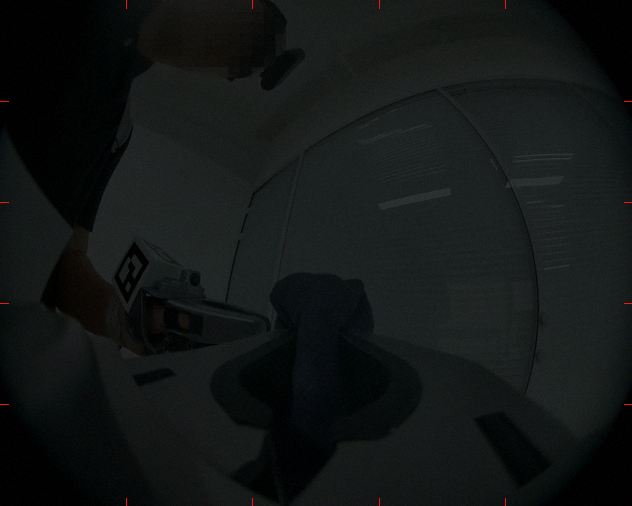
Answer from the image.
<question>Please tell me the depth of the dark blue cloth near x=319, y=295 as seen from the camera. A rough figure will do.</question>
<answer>Roughly 10 centimeters.</answer>
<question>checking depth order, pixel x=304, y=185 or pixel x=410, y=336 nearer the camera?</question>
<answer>Pixel x=410, y=336 is closer to the camera.</answer>
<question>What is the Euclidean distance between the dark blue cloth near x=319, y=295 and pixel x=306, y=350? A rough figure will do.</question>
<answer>Roughly 4 centimeters.</answer>
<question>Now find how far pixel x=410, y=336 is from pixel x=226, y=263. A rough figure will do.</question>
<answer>It comes to 166 centimeters.</answer>
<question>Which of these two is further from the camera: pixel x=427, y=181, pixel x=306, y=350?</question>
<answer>I think pixel x=427, y=181.</answer>
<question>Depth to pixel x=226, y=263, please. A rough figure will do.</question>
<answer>Roughly 146 centimeters.</answer>
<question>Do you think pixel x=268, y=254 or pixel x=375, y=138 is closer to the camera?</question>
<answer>Pretty sure it's pixel x=375, y=138.</answer>
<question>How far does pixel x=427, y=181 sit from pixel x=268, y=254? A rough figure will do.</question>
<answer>Close to 97 centimeters.</answer>
